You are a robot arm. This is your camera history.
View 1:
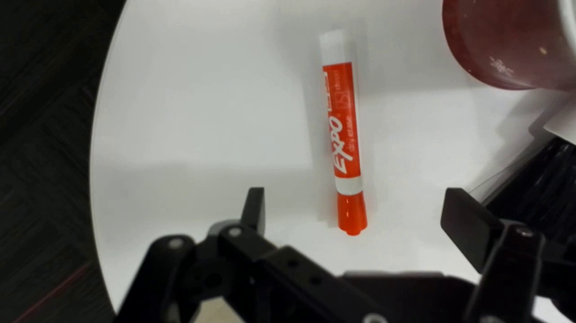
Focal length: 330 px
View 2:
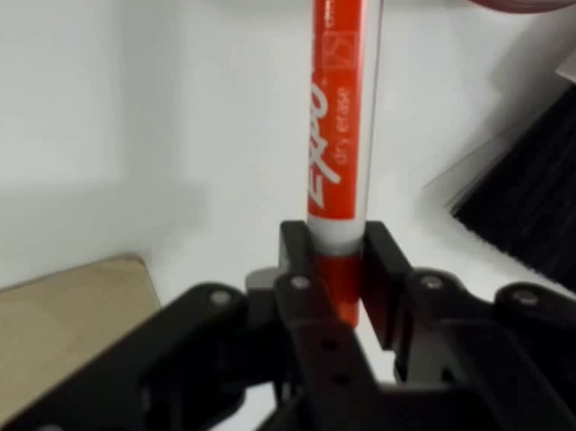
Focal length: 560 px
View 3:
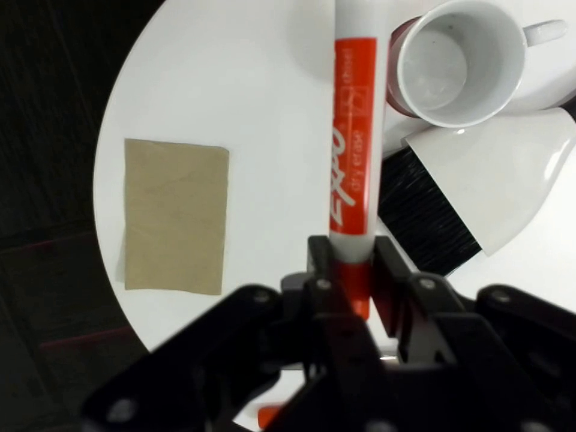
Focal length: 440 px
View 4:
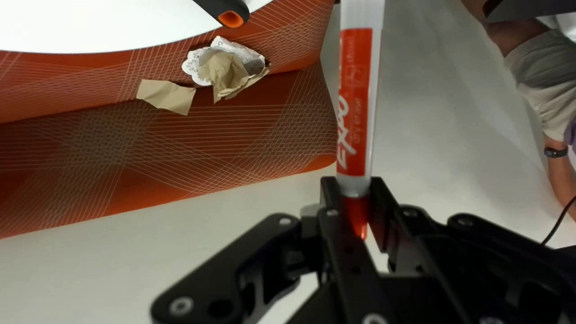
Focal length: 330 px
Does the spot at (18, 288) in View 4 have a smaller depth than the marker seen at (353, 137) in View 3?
no
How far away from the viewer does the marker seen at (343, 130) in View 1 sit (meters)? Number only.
0.19
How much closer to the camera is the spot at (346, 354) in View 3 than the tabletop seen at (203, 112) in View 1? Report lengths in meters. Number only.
0.11
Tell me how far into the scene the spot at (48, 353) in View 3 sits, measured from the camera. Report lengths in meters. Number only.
1.35
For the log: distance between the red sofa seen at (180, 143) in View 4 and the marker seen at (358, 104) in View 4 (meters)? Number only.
1.04
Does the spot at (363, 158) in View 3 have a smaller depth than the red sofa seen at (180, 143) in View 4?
yes
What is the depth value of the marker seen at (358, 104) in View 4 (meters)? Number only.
0.15
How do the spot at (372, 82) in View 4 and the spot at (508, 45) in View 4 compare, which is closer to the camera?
spot at (372, 82) in View 4
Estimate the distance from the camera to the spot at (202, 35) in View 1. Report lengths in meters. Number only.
0.19
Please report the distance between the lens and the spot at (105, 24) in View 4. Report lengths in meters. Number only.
0.39
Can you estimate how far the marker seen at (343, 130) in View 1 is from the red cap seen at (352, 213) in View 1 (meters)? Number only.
0.05
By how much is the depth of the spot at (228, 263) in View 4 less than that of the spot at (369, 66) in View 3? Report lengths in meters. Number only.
0.04
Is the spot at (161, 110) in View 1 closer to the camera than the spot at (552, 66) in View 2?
yes
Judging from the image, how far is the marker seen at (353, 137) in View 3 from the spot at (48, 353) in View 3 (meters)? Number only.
1.50
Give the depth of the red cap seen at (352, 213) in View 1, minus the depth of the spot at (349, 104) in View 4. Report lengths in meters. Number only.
0.06
